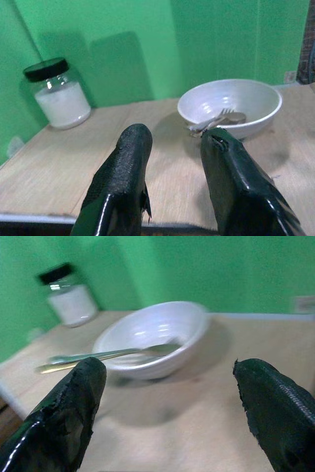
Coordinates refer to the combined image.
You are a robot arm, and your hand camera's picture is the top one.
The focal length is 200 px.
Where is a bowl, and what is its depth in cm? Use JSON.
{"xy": [231, 103], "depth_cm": 35.8}
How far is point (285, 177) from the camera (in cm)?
24.0
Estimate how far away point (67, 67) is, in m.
0.438
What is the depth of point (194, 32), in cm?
39.0
